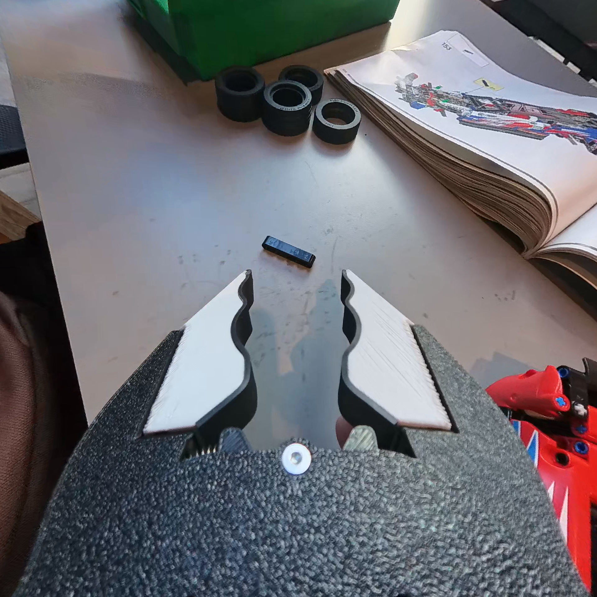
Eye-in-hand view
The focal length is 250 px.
**Question:** The spot at column 41, row 346: more than 30 centimetres from the lens or not? True or false?
**Answer:** false

**Question:** At what distance from the camera does the spot at column 303, row 388 appear (centimeters)? Number only.
**Answer:** 15.2

**Question:** In three-dimensional space, how far apart are the spot at column 451, row 474 and the spot at column 210, row 87 (centimeters)? Number only.
**Answer:** 33.3

**Question:** Estimate the real-world distance between the spot at column 41, row 346 and the spot at column 303, row 388. Use centimeters. Number only.
**Answer:** 20.0

**Question:** which is nearer, the spot at column 76, row 154 or the spot at column 306, row 440
**Answer:** spot at column 306, row 440

**Question:** What's the range from the camera to the spot at column 451, row 474 (centimeters)? Number only.
**Answer:** 5.3

**Question:** What distance separates the spot at column 580, row 7 from the camera (centimeters)? Number only.
**Answer:** 32.4

